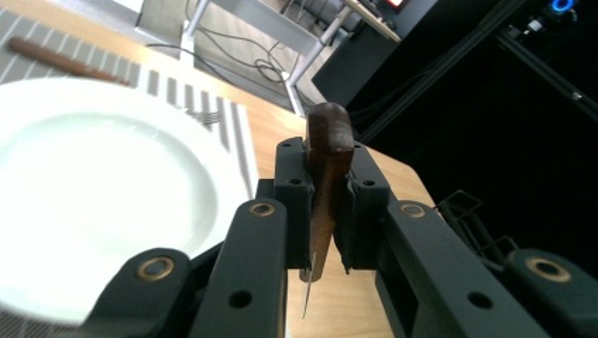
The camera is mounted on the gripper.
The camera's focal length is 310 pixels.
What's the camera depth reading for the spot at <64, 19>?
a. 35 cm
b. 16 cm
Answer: a. 35 cm
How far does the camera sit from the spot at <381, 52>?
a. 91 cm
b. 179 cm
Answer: b. 179 cm
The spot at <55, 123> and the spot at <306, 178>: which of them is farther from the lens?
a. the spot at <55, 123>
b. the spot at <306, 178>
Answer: a. the spot at <55, 123>
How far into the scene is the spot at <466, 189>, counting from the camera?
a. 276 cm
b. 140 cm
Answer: b. 140 cm
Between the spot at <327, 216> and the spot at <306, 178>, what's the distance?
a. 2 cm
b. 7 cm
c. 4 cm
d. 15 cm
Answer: a. 2 cm
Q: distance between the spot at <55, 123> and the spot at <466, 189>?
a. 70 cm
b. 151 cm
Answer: b. 151 cm
